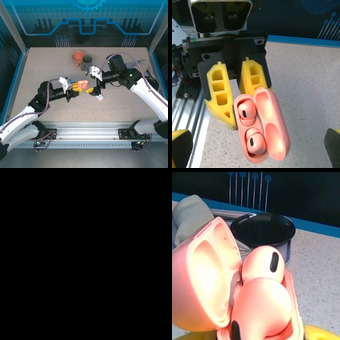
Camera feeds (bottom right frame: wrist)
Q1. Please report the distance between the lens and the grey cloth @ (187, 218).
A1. About 65.8 cm

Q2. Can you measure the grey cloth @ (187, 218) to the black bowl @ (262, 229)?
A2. About 17.2 cm

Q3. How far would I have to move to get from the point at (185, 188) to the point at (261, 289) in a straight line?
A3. About 86.8 cm

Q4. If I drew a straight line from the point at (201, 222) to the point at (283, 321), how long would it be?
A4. About 61.7 cm

